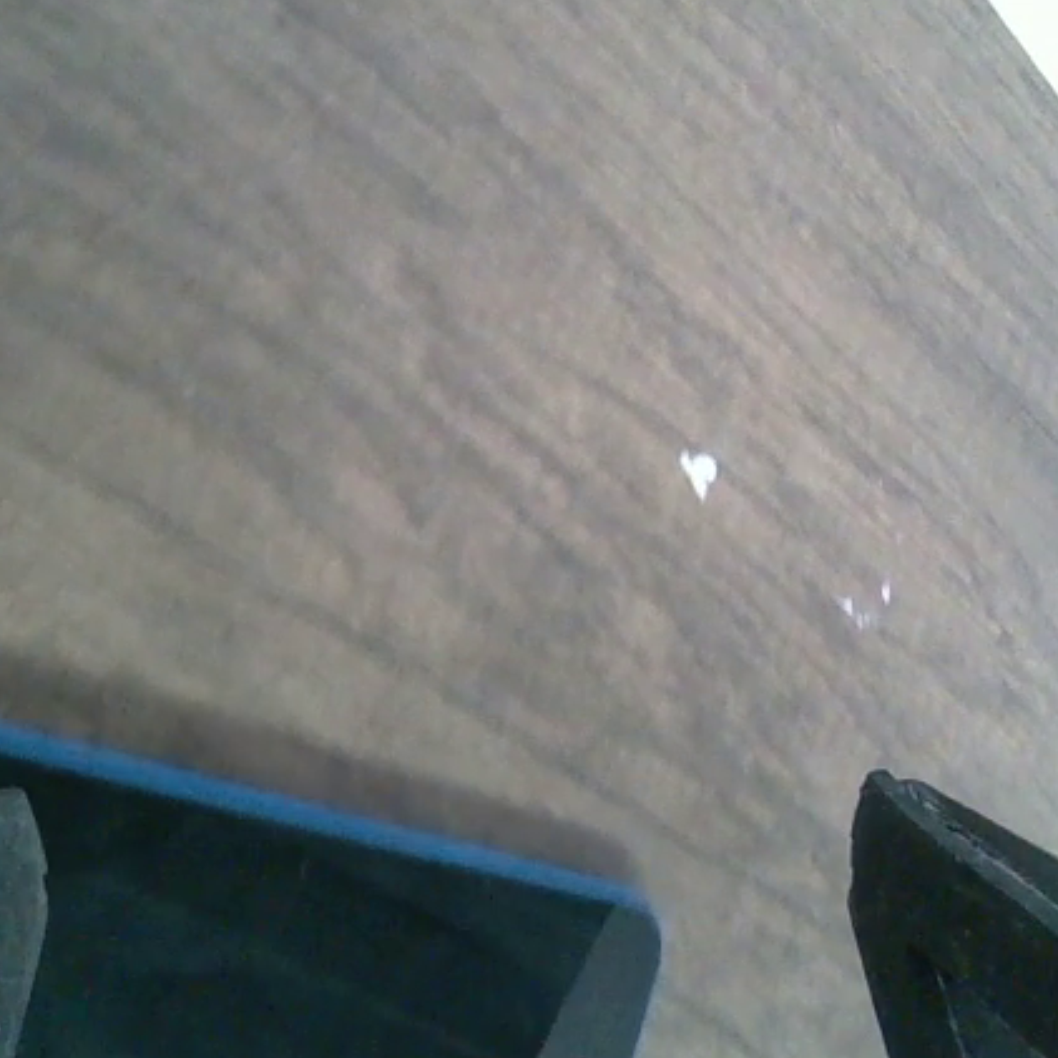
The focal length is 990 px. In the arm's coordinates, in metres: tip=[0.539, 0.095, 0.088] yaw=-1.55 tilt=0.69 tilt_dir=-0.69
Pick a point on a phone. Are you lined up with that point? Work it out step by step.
Phone: at (242, 931)
Going straight down, the gripper lands at: (238, 734)
Gap right in the picture ≈ -0.001 m
Gap up in the picture ≈ -0.029 m
Picture right, in the arm's axes = (cos(yaw), sin(yaw)) = (cos(-1.55), sin(-1.55)) = (0.021, -1.000)
Picture up, in the arm's axes = (-sin(yaw), cos(yaw)) = (1.000, 0.021)
Move = gap right * picture right + gap up * picture up = -0.001 * (0.021, -1.000) + (-0.029) * (1.000, 0.021) = (-0.029, 0.000) m
Target = tip + move = (0.539, 0.095) + (-0.029, 0.000) = (0.510, 0.095) m
Distance to move = sqrt((-0.029)^2 + 0.000^2) = 0.029 m
Lined up (within 0.02 m)? 0.029 >= 0.02, so no
